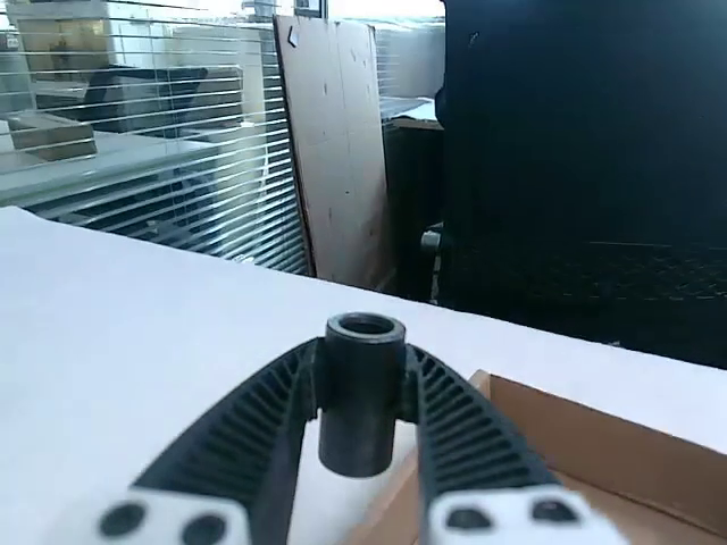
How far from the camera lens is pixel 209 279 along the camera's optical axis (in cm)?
46.1

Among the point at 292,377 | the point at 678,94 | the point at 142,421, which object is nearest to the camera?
the point at 292,377

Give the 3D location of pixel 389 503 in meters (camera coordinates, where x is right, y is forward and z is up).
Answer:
(0.005, 0.185, -0.083)

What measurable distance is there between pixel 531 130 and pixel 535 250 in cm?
15.1

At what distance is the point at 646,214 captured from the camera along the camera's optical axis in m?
0.596

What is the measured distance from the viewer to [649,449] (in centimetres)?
23.1

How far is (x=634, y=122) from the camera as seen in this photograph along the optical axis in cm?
56.5

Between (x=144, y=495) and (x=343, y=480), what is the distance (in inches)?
7.47

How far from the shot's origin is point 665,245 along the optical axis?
0.601 m

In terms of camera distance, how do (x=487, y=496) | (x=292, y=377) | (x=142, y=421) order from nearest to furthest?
(x=487, y=496) < (x=292, y=377) < (x=142, y=421)

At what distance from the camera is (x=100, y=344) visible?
14.36 inches

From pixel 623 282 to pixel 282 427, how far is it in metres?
0.626

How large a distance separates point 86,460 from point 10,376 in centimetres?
11.2

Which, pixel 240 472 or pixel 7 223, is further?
pixel 7 223

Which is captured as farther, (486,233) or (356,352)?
(486,233)

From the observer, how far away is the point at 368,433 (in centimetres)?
12.5

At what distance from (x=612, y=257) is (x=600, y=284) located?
0.126ft

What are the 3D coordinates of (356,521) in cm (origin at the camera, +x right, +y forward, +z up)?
(-0.9, 23.0, -11.1)

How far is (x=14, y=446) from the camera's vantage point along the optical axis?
0.272 m

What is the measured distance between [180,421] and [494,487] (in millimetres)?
252

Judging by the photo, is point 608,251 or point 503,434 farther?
point 608,251

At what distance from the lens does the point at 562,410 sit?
0.819 feet

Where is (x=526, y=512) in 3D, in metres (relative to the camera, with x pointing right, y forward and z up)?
(0.022, 0.075, -0.035)
